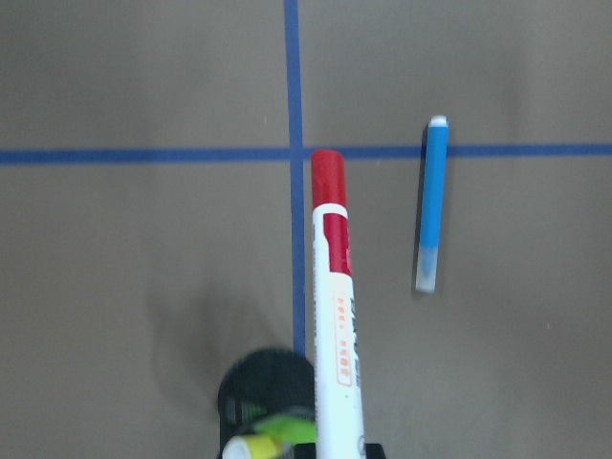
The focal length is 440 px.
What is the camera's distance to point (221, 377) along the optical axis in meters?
0.34

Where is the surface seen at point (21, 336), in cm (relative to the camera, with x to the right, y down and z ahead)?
(-20.2, 7.4, 31.4)

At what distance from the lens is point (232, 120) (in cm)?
32.1

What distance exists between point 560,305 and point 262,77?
1.064 feet

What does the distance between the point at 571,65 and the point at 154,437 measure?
1.476 ft

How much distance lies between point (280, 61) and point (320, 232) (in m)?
0.20

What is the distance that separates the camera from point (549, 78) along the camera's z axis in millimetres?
365

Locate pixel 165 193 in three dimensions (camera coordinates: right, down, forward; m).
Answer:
(-0.101, -0.027, 0.320)

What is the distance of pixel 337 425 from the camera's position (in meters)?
0.12

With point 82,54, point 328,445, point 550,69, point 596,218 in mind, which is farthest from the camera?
point 596,218

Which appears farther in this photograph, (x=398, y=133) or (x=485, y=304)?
(x=485, y=304)

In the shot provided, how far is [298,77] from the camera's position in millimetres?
326

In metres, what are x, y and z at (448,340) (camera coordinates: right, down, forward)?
(0.123, 0.094, 0.381)

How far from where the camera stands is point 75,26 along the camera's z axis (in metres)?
0.29

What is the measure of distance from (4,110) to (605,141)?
1.538 ft

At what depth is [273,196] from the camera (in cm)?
33.5

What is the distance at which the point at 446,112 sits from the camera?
0.35m

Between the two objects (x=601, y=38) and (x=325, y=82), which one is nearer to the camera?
(x=325, y=82)

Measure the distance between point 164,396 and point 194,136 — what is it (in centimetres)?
19.7

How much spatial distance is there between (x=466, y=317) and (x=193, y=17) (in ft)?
1.04

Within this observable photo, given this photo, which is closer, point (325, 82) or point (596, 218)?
point (325, 82)

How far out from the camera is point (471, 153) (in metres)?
0.36

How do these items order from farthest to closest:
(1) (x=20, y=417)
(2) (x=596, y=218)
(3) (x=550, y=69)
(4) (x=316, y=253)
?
1. (2) (x=596, y=218)
2. (3) (x=550, y=69)
3. (1) (x=20, y=417)
4. (4) (x=316, y=253)
